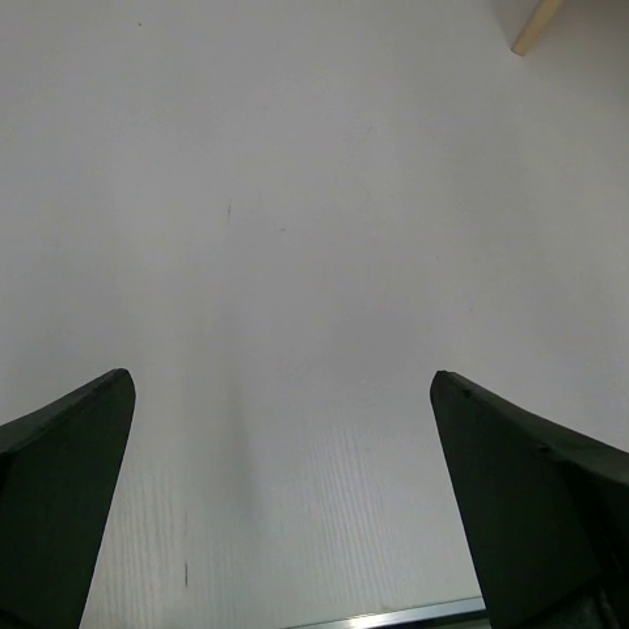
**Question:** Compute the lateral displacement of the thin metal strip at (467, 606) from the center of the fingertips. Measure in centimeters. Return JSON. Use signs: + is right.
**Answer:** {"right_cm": 12.7}

